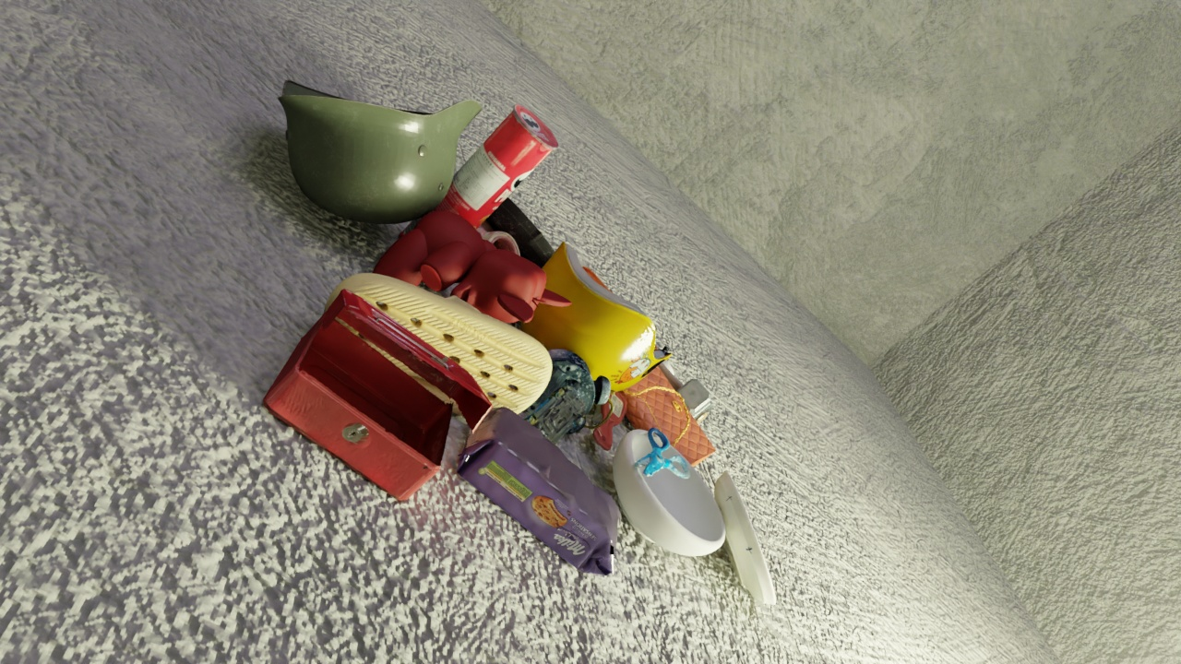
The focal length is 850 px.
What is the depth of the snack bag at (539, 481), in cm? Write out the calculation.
Edges: (468, 437), (613, 554)
Real size parallel to the image plane: about 19.5 cm
Size in the image = sqrt((613 - 468)^2 + (554 - 437)^2) = 186 px
Depth = focal length * real size / size in the image = 850 * 19.5 / 186 = 89.1 cm
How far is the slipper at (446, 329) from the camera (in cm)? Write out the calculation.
Edges: (354, 274), (544, 391)
Real size parallel to the image plane: about 23.4 cm
Size in the image = sqrt((544 - 354)^2 + (391 - 274)^2) = 223 px
Depth = focal length * real size / size in the image = 850 * 23.4 / 223 = 89.2 cm
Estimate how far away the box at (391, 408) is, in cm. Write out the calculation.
Edges: (291, 353), (443, 457)
Real size parallel to the image plane: about 16.5 cm
Size in the image = sqrt((443 - 291)^2 + (457 - 353)^2) = 184 px
Depth = focal length * real size / size in the image = 850 * 16.5 / 184 = 76.2 cm
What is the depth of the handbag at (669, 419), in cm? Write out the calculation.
Edges: (640, 381), (695, 465)
Real size parallel to the image plane: about 14.8 cm
Size in the image = sqrt((695 - 640)^2 + (465 - 381)^2) = 100 px
Depth = focal length * real size / size in the image = 850 * 14.8 / 100 = 125.8 cm
